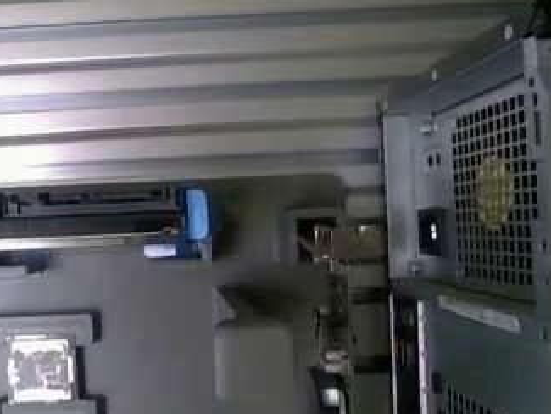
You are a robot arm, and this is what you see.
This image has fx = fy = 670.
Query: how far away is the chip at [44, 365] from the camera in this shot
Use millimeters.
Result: 341
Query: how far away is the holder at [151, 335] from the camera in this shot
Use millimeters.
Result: 361
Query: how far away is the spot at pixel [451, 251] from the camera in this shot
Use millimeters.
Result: 333
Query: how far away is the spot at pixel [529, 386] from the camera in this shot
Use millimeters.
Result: 239
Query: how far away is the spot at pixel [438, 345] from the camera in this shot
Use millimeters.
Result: 316
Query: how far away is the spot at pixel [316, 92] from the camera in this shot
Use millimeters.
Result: 388
